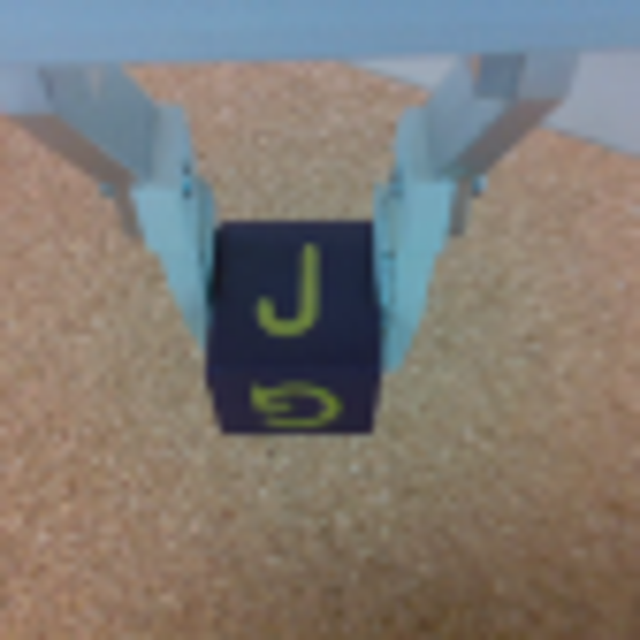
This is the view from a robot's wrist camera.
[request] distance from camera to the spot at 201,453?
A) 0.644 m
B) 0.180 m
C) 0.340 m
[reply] C)
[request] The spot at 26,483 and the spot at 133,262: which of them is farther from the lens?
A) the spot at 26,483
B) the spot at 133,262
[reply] B)
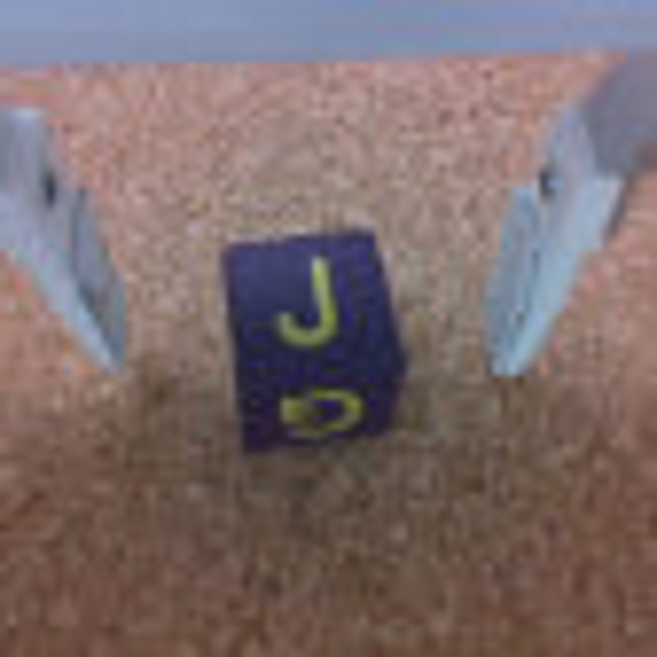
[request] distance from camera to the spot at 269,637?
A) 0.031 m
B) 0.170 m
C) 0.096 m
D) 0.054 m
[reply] B)
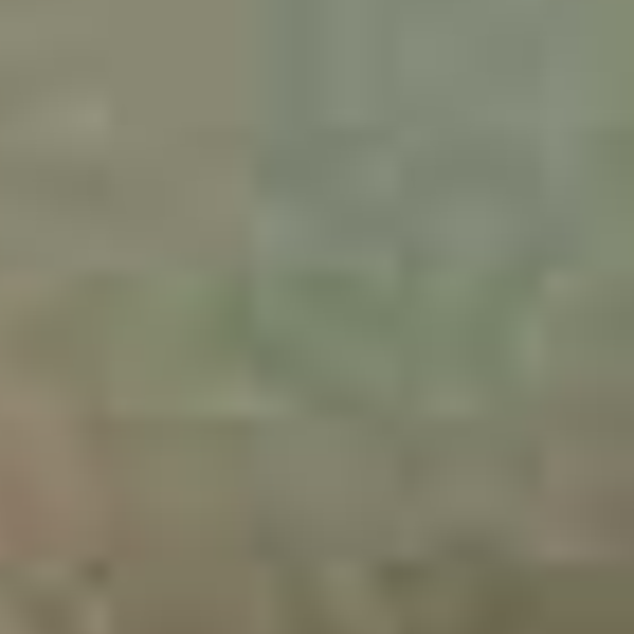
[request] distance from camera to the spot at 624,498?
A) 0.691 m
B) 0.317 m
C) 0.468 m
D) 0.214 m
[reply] B)
